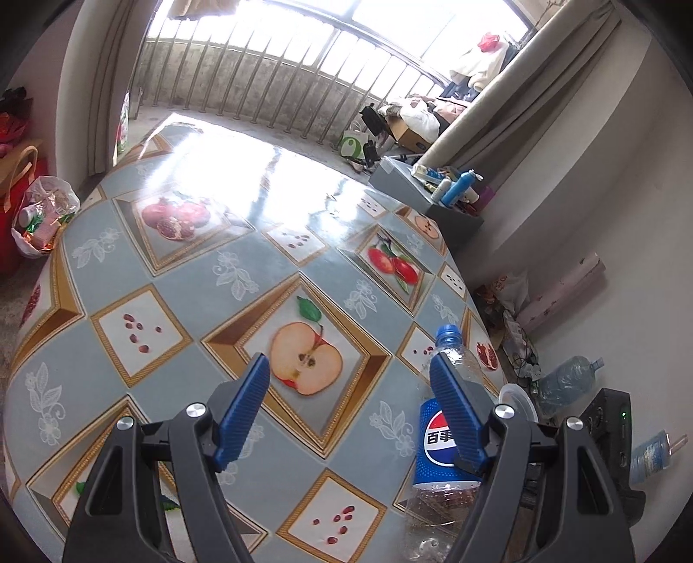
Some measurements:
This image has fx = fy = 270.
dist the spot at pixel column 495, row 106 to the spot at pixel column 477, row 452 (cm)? 152.9 cm
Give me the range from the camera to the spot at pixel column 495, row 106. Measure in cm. 96.2 cm
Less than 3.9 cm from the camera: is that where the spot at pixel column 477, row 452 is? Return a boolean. false
